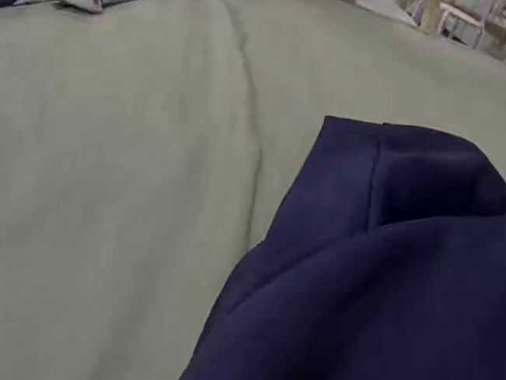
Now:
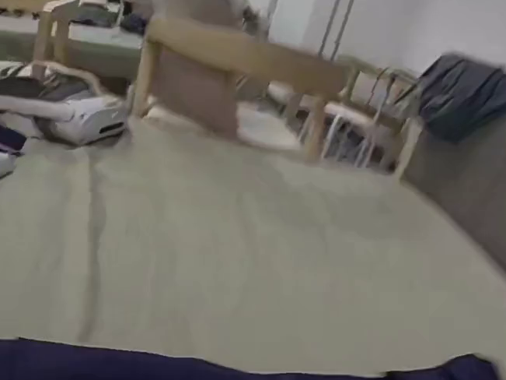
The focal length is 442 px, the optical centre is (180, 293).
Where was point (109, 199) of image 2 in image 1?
[247, 24]
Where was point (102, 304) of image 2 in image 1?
[261, 94]
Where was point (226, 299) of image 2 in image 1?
[381, 111]
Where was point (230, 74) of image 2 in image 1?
out of view
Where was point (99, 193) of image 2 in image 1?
[237, 19]
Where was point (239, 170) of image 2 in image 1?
[366, 25]
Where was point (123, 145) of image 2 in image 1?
out of view
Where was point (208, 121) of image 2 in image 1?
out of view
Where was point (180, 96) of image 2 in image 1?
out of view
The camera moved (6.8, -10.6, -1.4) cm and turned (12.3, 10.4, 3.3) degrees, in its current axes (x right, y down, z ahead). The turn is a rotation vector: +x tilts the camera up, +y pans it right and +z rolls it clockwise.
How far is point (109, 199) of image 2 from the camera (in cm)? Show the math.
In image 1: (247, 24)
Lens distortion: too large to triangulate
Depth by eye: about 58.1 cm
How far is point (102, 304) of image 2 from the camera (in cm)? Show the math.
In image 1: (261, 94)
Lens distortion: too large to triangulate
Depth by eye: about 41.0 cm
